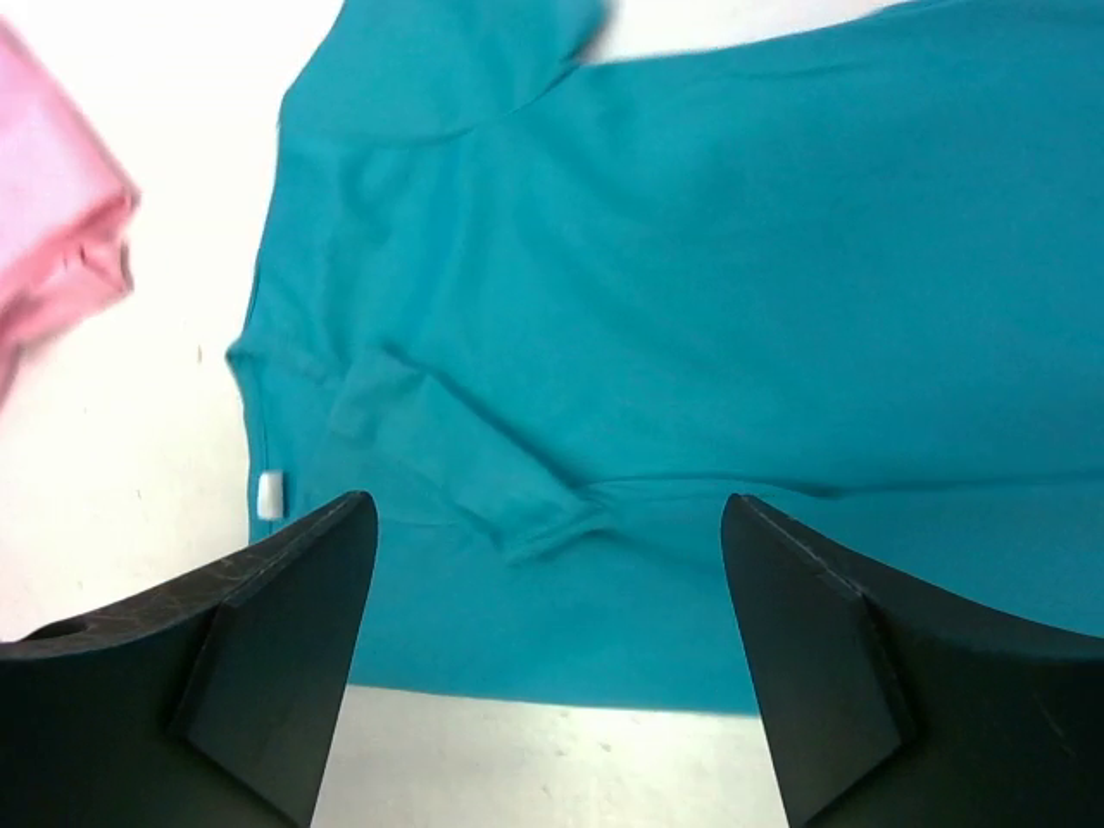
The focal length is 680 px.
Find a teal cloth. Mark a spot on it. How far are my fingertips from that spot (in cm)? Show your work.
Where the fingertips would meet: at (535, 497), depth ≈ 14.9 cm
Teal cloth: at (573, 302), depth ≈ 32.0 cm
Forward = object depth - fingertip depth = 32.0 - 14.9 = 17.1 cm
Right of the fingertips ≈ 1.5 cm
Down from the fingertips ≈ -7.0 cm
Total distance = sqrt(forward^2 + right^2 + down^2) = sqrt(17.1^2 + 1.5^2 + (-7.0)^2) = 18.5 cm
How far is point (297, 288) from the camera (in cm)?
36.5
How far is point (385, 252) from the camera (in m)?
0.35
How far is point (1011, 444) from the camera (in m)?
0.27
